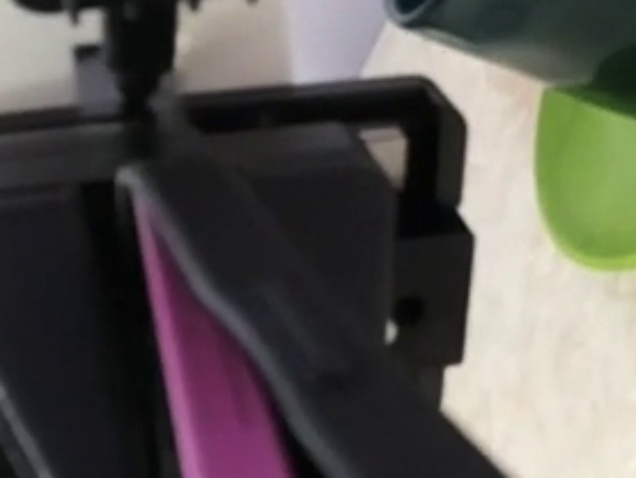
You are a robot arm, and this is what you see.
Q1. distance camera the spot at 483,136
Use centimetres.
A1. 46.0 cm

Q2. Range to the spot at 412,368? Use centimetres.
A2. 19.3 cm

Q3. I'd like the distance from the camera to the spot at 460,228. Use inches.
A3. 7.2 in

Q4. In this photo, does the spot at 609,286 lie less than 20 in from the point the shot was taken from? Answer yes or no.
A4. yes

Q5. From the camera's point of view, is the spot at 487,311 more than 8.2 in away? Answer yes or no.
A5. yes

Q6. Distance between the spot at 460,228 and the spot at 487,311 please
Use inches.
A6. 8.7 in

